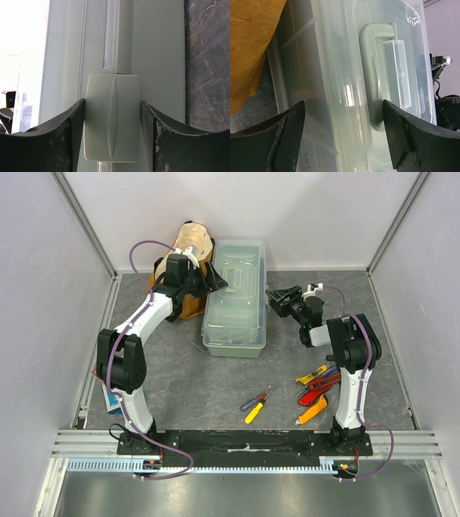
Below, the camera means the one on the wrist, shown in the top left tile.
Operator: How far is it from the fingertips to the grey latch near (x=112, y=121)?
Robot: 1.9 cm
